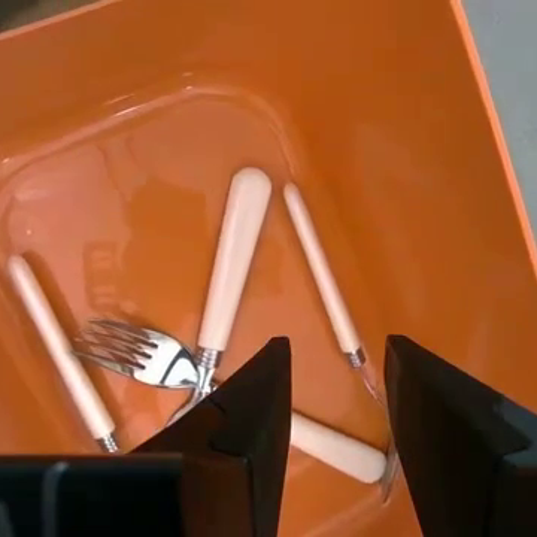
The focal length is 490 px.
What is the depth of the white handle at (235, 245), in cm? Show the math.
Physical span ≈ 8.6 cm
Endpoints: (210, 348), (255, 169)
Span in pixels = √((255 − 210)² + (348 − 169)²) = 185 px
Distance = focal length × physical span / span in pixels = 490 × 8.6 / 185 = 22.8 cm
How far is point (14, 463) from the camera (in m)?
0.035
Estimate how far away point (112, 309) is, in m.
0.219
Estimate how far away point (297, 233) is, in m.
0.236
